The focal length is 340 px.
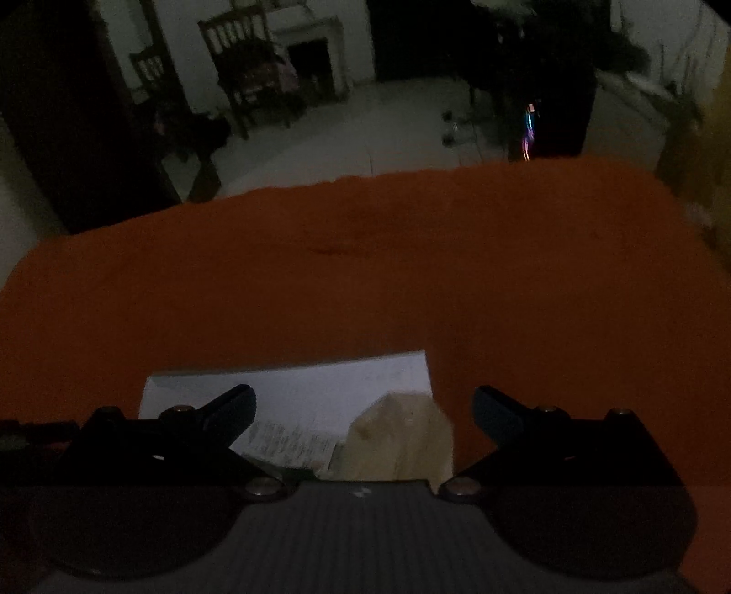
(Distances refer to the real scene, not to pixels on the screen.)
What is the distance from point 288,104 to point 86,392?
7.974 ft

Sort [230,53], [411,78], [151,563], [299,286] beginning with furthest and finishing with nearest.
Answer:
[411,78], [230,53], [299,286], [151,563]

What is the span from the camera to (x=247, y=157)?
185.6 centimetres

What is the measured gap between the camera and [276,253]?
1.549ft

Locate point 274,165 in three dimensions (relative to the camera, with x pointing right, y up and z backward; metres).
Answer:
(-0.549, 0.846, -1.734)

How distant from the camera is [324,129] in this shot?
6.303ft

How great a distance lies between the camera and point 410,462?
8.64 inches

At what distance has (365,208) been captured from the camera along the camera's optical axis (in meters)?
0.508

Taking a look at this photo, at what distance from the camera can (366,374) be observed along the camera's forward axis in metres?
0.334

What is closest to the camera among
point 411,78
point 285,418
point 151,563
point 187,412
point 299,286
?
point 151,563

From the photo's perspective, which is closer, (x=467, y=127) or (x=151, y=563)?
(x=151, y=563)

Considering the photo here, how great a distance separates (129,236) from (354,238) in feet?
1.585

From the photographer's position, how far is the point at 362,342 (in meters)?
0.373

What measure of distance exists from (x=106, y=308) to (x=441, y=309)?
1.744ft

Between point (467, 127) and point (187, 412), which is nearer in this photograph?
point (187, 412)

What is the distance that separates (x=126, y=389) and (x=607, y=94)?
1353mm

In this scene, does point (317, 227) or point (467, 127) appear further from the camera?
point (467, 127)

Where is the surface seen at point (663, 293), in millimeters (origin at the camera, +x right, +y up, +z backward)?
(430, 33, -367)

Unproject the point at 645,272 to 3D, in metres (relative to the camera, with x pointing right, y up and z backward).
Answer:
(0.413, 0.066, -0.391)

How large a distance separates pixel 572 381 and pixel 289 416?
0.974ft

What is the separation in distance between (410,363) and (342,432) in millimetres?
96

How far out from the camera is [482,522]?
0.046 m

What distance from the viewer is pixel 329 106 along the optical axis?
2.198 m
